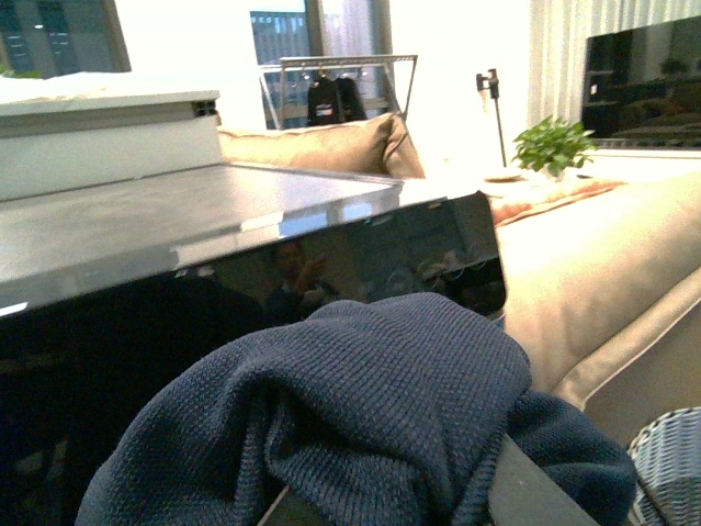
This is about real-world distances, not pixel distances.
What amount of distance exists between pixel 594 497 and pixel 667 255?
0.641 m

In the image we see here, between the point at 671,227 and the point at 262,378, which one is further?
the point at 671,227

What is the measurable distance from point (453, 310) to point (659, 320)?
576 mm

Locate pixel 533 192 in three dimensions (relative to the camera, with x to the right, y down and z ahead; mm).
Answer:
(441, -169, 1054)

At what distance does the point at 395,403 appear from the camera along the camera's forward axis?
2.61 inches

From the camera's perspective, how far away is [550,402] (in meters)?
0.102

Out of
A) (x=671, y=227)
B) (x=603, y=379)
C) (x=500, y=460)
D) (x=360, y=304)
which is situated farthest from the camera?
(x=671, y=227)

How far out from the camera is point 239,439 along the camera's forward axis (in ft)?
0.253

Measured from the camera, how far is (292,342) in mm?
76

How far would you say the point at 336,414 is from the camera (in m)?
0.065

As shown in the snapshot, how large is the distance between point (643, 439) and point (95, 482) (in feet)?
2.388

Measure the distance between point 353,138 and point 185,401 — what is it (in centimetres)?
71.3

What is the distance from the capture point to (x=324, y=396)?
0.065 meters

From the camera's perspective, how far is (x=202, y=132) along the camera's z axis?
683 mm

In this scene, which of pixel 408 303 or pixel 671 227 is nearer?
pixel 408 303

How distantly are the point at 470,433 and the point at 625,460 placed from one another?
6.3 centimetres

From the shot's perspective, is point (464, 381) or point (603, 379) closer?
point (464, 381)

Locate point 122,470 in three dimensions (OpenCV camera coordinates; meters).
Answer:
(-0.044, 0.040, 0.082)

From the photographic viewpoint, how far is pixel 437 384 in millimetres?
71

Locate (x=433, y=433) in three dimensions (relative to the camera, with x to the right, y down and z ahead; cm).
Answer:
(1.2, 2.5, 6.5)

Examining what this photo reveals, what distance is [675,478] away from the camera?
25.12 inches

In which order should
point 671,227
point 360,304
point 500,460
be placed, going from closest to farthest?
point 500,460
point 360,304
point 671,227

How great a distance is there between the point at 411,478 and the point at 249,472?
0.095 ft
